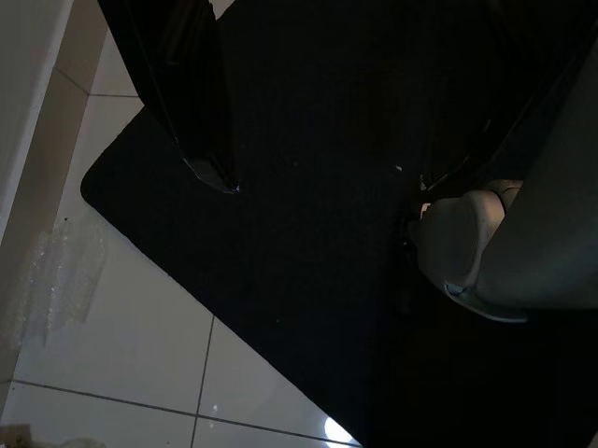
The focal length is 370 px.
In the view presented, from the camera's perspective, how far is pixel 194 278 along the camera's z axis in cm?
66.3

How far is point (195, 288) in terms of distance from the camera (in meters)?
0.66

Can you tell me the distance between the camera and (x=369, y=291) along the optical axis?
614 millimetres

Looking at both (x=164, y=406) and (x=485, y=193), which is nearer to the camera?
(x=485, y=193)

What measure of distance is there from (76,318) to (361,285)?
0.52m

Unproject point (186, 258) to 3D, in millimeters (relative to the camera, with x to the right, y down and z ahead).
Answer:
(-208, 48, 672)

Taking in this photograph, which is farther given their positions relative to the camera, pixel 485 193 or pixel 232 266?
pixel 232 266

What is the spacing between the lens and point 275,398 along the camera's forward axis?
61.4 centimetres

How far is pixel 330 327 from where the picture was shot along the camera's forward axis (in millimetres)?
615

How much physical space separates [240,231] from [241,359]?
22.2cm

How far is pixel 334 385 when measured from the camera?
23.69 inches

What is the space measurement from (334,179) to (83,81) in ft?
1.86

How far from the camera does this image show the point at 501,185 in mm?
291

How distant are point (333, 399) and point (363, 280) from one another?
0.20 meters

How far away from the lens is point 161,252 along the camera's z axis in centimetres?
67.9

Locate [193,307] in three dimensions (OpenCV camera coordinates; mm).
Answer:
(-189, 135, 654)

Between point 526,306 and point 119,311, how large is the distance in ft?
2.12

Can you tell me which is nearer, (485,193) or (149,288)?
(485,193)

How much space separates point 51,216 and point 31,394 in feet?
1.08

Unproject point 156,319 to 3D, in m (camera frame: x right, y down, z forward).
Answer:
(-0.258, 0.158, 0.659)

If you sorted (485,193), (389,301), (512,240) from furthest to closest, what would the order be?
(389,301)
(485,193)
(512,240)

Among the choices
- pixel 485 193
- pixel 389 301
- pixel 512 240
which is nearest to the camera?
pixel 512 240

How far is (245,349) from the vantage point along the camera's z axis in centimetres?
63.2
